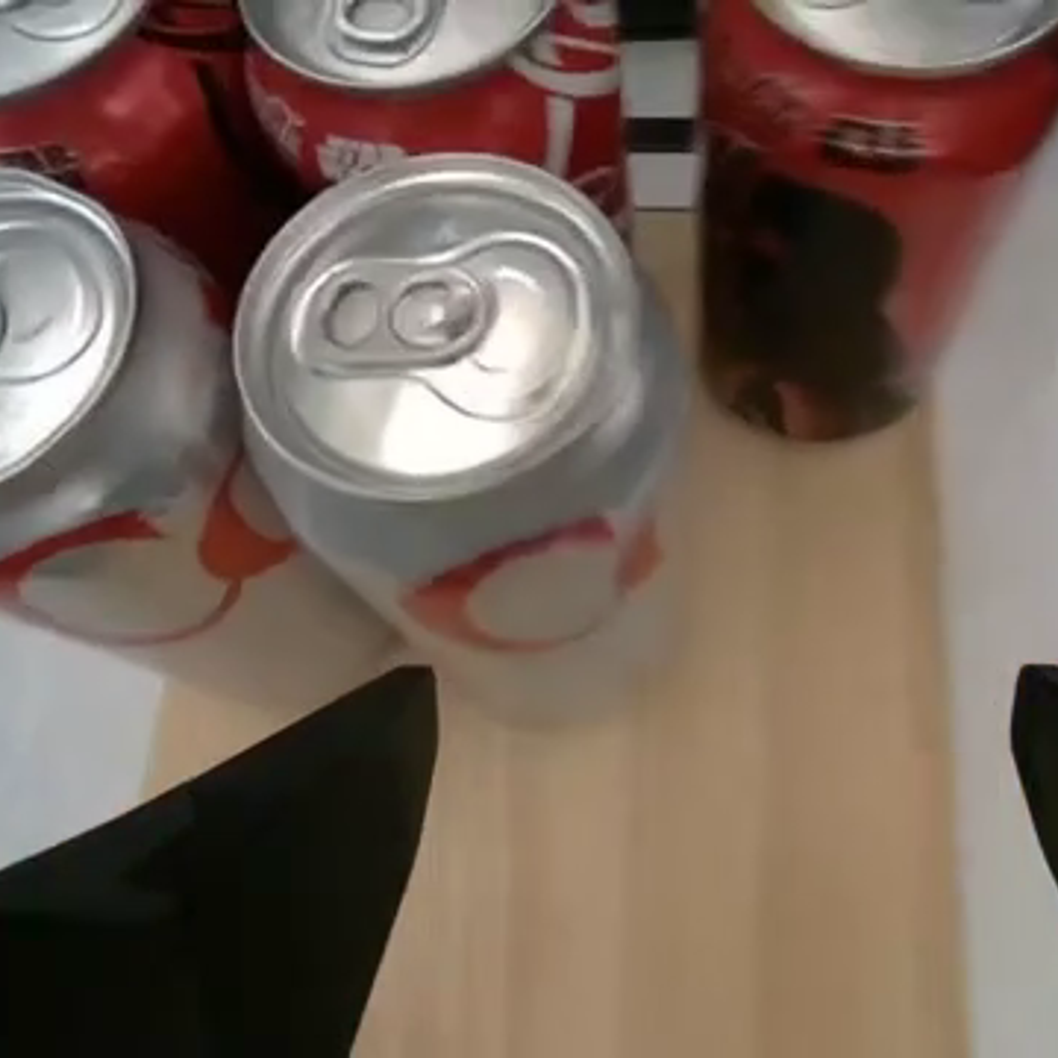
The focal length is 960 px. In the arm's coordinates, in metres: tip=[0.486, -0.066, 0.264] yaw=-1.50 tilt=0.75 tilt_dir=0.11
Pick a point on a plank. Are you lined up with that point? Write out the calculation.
Plank: pixel (797, 621)
Spot straight below the gripper: (697, 824)
Error right in the image ~ 0.025 m
Error up in the image ~ 0.048 m
Image right, in the arm's axes = (cos(yaw), sin(yaw)) = (cos(-1.50), sin(-1.50)) = (0.071, -0.997)
Image up, in the arm's axes = (-sin(yaw), cos(yaw)) = (0.997, 0.071)
Move = error right * image right + error up * image up = 0.025 * (0.071, -0.997) + 0.048 * (0.997, 0.071) = (0.050, -0.022) m
Target = tip + move = (0.486, -0.066) + (0.050, -0.022) = (0.536, -0.088) m
Distance to move = sqrt(0.050**2 + (-0.022)**2) = 0.055 m
Lined up (within 0.02 m)? 0.055 >= 0.02, so no
